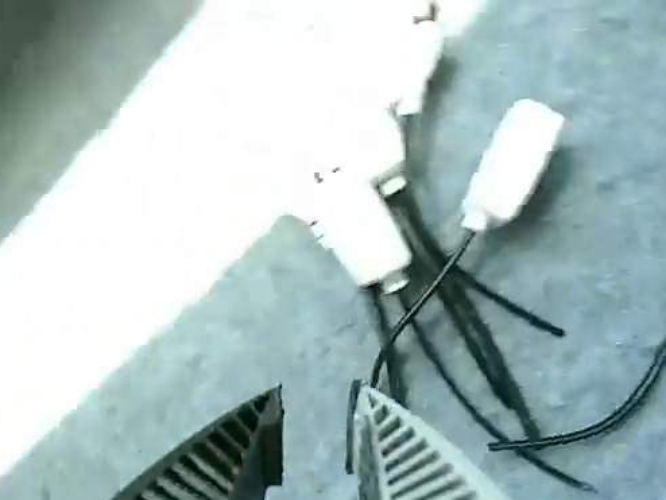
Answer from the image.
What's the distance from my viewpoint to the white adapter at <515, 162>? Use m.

Close to 0.248 metres.

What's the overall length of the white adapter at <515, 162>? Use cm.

5.5 centimetres or so.

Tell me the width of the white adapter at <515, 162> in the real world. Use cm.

About 2.6 centimetres across.

